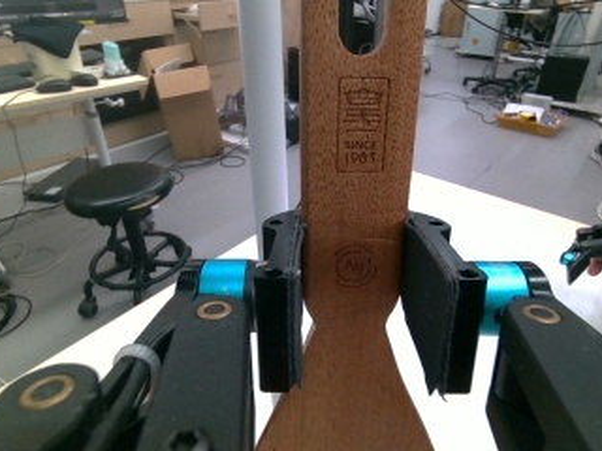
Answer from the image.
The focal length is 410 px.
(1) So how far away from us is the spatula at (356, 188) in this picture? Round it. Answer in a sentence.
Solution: The depth is 9 centimeters.
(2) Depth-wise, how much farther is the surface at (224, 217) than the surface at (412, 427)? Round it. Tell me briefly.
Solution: Approximately 183 centimeters.
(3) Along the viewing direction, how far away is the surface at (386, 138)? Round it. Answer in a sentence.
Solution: I'd estimate 9 centimeters.
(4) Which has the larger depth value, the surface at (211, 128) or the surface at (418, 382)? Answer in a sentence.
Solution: It's the surface at (211, 128).
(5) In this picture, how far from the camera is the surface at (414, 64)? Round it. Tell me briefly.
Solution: About 9 centimeters from the camera.
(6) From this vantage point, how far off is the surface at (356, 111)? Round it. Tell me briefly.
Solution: Roughly 9 centimeters.
